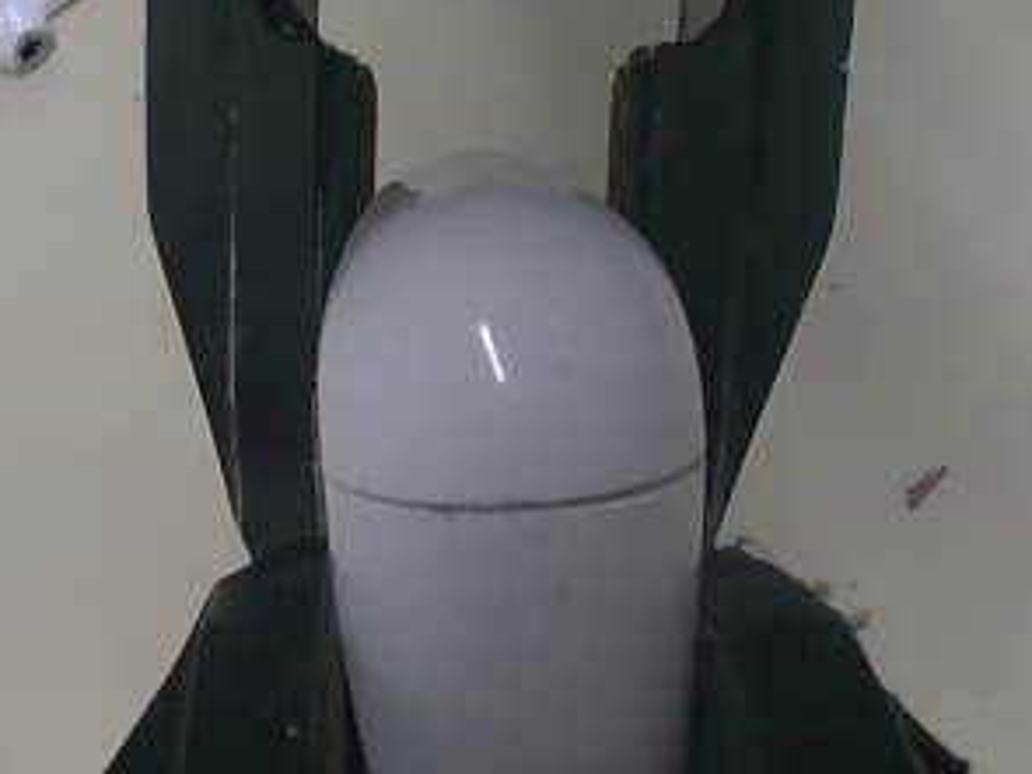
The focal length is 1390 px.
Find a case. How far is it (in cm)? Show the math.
Position in the image: (512, 747)
Edges: (330, 551), (704, 551)
Size in pixels = 704 − 330 = 374 px
Real size ≈ 2.1 cm
Depth = focal length × real size ÷ size in pixels = 1390 × 2.1 ÷ 374 = 7.8 cm
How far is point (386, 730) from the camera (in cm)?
7.7
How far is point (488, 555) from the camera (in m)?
0.07
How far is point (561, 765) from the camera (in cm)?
7.4
